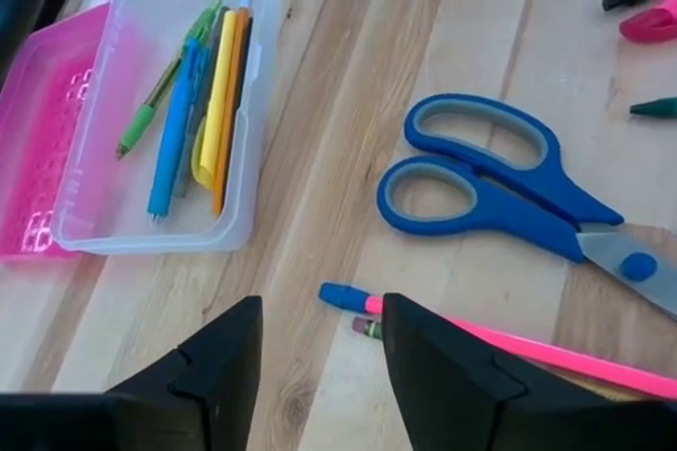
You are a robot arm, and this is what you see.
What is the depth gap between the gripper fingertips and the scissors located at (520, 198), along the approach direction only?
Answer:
3.4 in.
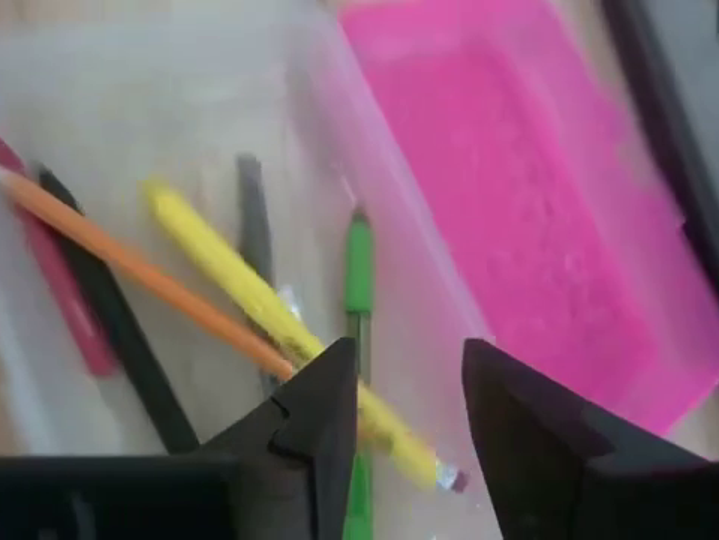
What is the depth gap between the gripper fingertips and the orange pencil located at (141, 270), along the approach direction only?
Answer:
2.1 in.
